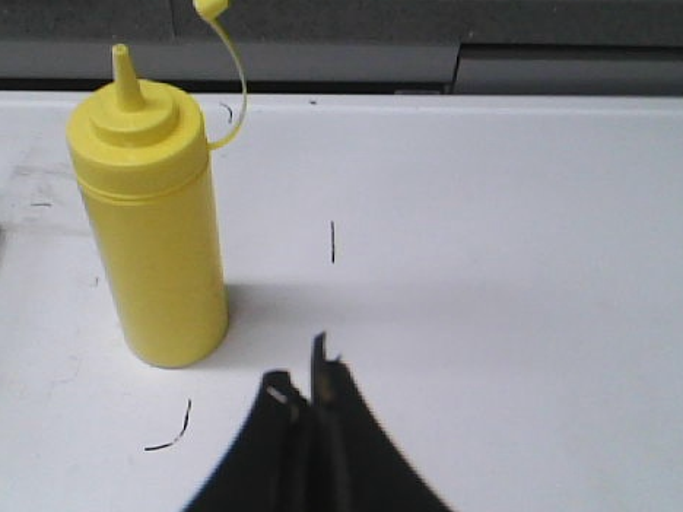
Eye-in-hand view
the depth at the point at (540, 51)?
58.7 cm, roughly.

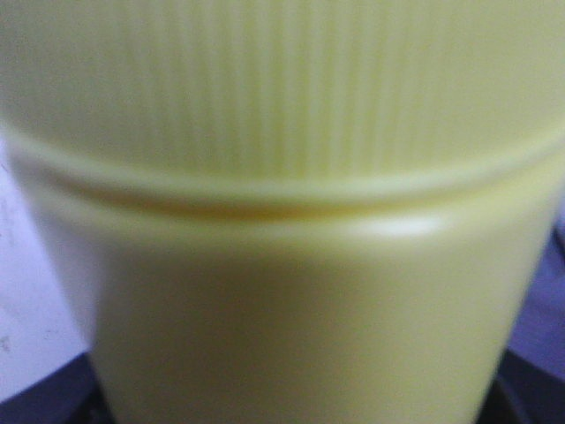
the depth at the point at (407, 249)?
7.1 cm, roughly.

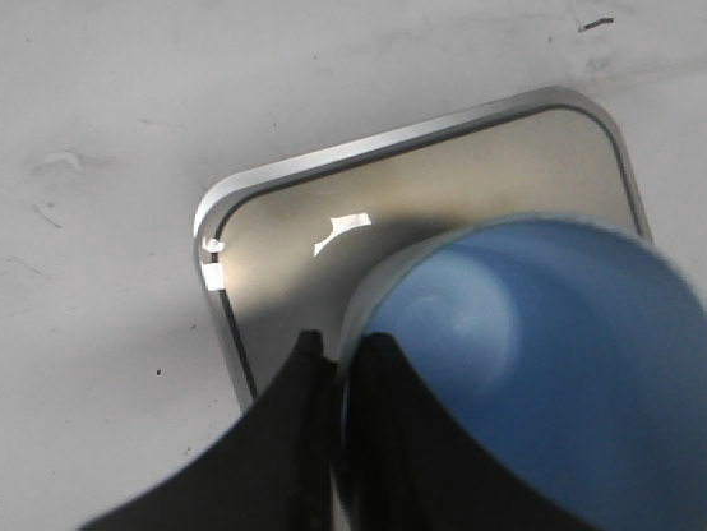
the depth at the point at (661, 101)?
24.3 cm, roughly.

